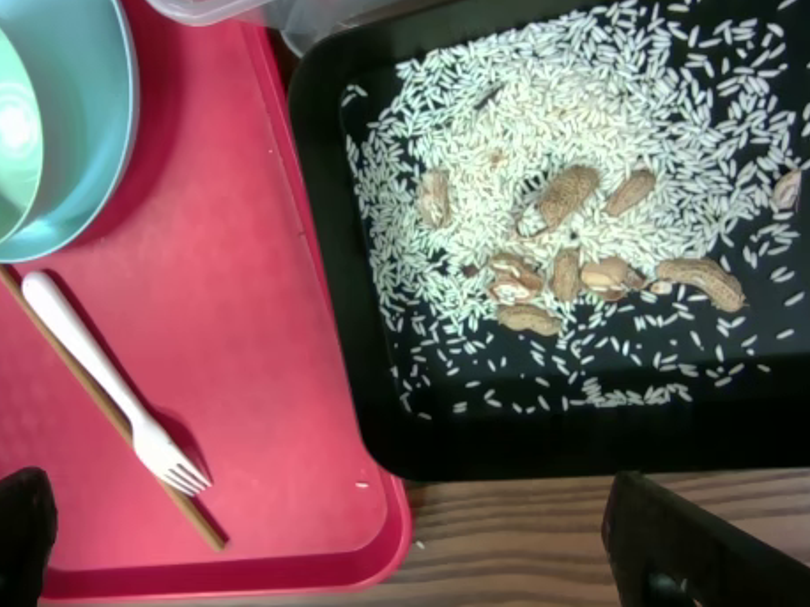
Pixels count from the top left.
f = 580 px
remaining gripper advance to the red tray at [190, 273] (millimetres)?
202 mm in the pointing direction.
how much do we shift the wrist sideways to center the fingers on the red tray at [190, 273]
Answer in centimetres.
It comes to 7.3 cm left.
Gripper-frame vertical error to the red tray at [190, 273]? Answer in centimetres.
Move the gripper 4.6 cm down.
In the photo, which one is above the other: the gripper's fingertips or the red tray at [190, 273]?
In the photo, the red tray at [190, 273] is above the gripper's fingertips.
